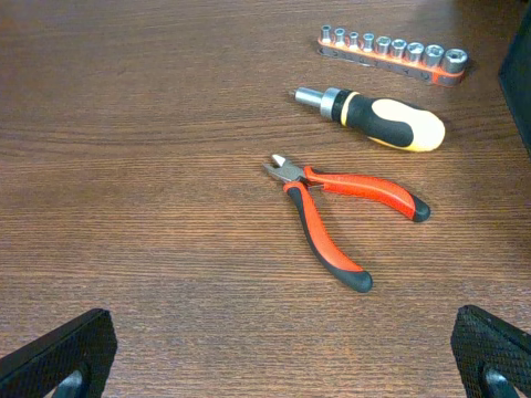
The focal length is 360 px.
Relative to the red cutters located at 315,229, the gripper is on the left.
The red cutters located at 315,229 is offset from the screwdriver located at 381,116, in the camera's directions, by 4.4 centimeters to the left, 7.1 centimeters down and 2.1 centimeters back.
